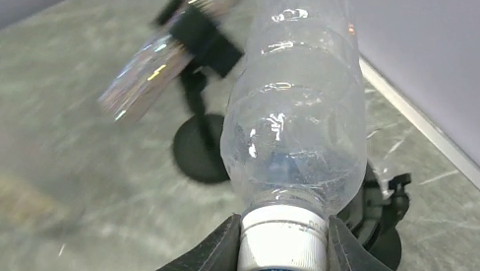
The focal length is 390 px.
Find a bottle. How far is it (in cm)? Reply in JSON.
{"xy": [294, 156], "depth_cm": 14.7}
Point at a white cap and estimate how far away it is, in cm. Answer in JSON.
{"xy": [281, 268], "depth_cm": 11.8}
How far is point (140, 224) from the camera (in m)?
0.513
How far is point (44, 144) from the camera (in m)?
0.549
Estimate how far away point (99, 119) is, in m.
0.569
